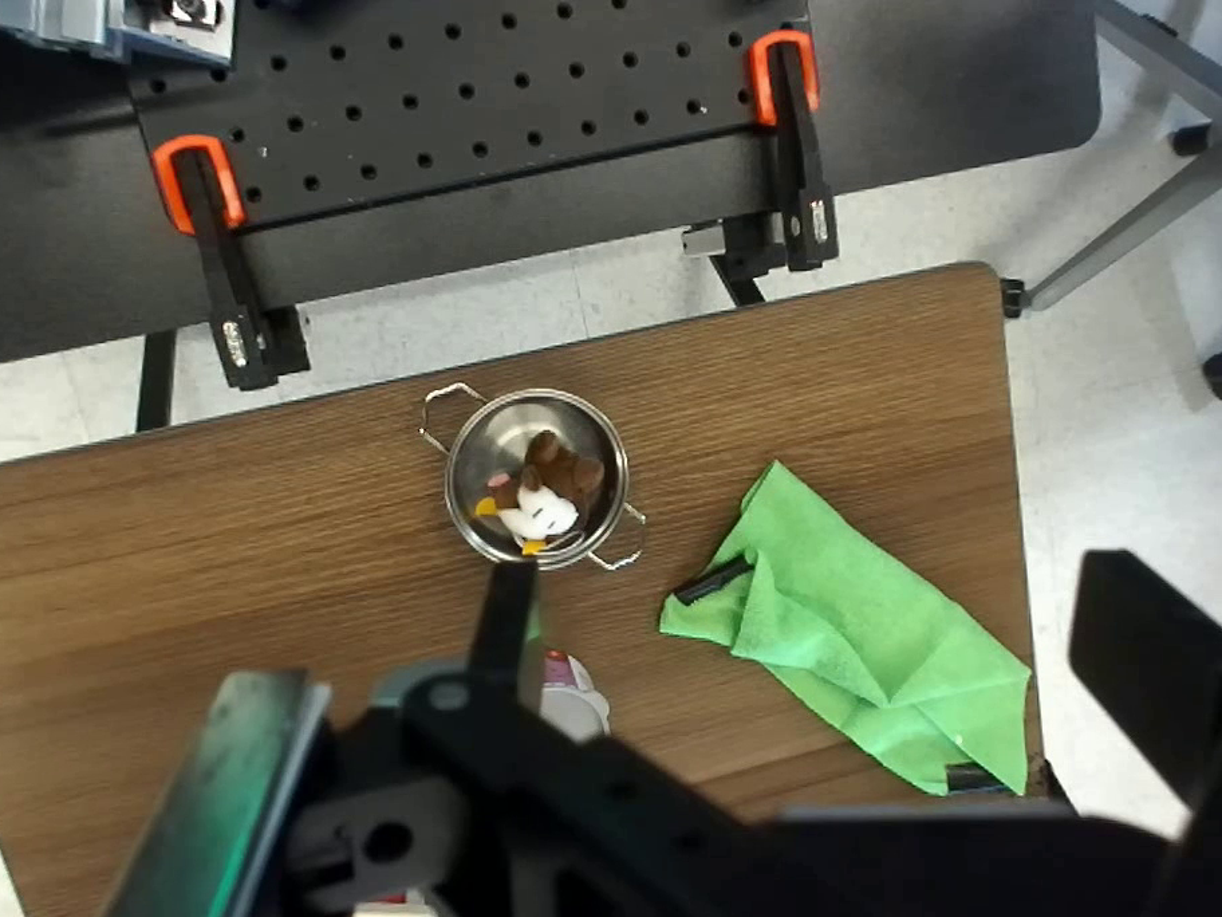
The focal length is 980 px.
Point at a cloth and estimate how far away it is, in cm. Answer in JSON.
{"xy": [866, 624], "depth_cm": 60.8}
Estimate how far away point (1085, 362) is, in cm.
144.3
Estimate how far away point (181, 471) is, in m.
0.531
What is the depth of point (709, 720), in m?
0.625
